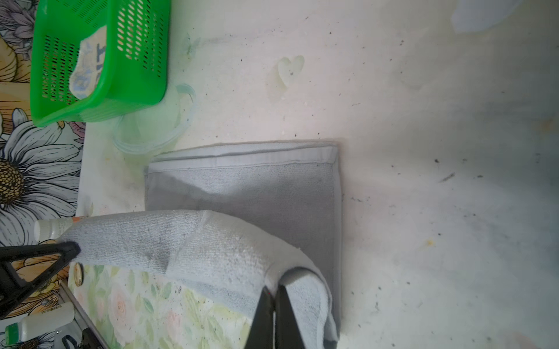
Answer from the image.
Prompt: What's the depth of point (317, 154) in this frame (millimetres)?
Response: 191 mm

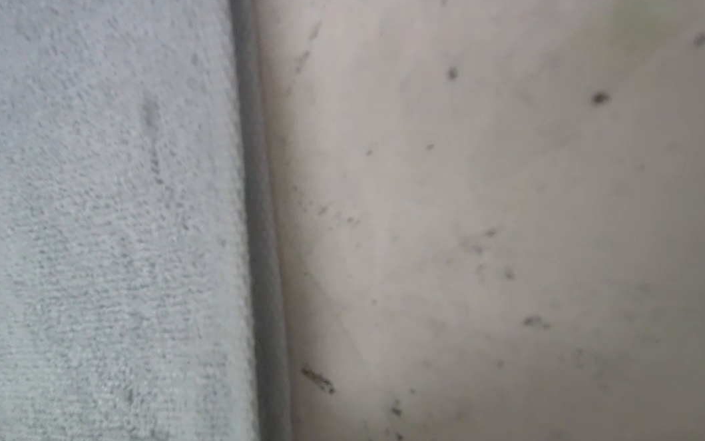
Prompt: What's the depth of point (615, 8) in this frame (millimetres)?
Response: 74 mm

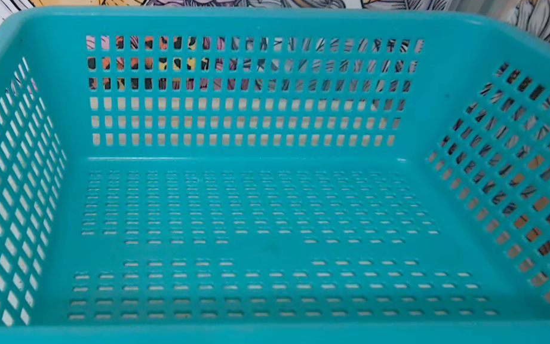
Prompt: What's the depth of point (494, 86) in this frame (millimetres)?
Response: 336 mm

